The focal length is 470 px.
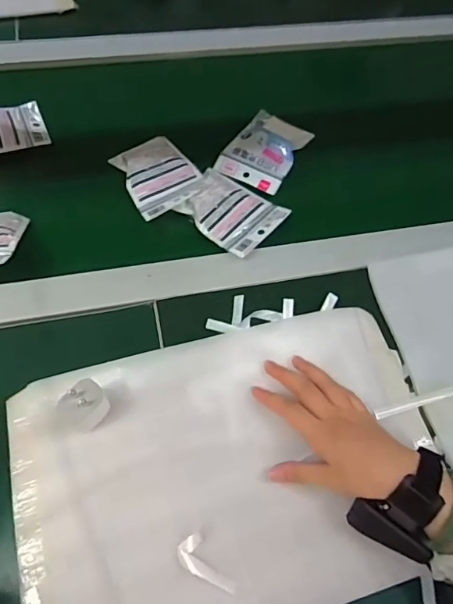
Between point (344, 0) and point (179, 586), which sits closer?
point (179, 586)

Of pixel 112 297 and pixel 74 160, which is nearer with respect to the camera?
pixel 112 297

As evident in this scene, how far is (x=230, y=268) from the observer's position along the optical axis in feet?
1.848

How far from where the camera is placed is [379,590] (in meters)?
0.420

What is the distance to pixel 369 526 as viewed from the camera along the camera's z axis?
1.355 ft

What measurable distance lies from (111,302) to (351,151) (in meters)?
0.357

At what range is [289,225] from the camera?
68.5 centimetres

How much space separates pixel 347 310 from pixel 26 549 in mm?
393

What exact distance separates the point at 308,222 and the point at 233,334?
23.6 centimetres

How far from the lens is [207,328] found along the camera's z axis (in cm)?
52.3

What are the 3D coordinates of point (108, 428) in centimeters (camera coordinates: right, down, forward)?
(-12.0, 12.8, 47.3)

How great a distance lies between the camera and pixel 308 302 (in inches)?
21.09

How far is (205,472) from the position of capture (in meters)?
0.466

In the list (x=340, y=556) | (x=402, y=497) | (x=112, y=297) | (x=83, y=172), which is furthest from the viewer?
(x=83, y=172)

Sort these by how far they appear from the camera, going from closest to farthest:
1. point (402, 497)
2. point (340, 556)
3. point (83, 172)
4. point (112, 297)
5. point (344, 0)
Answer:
point (402, 497) < point (340, 556) < point (112, 297) < point (83, 172) < point (344, 0)

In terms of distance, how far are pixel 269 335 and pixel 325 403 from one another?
0.103m

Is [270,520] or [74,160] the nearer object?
[270,520]

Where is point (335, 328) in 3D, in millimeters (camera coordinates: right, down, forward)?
(123, 30, 525)

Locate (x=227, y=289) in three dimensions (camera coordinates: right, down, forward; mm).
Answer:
(1, -14, 549)

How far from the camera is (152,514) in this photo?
45.9 centimetres

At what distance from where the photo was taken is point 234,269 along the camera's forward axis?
0.564 meters

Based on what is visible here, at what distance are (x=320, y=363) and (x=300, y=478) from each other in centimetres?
13.3

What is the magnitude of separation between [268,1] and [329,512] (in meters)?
0.978
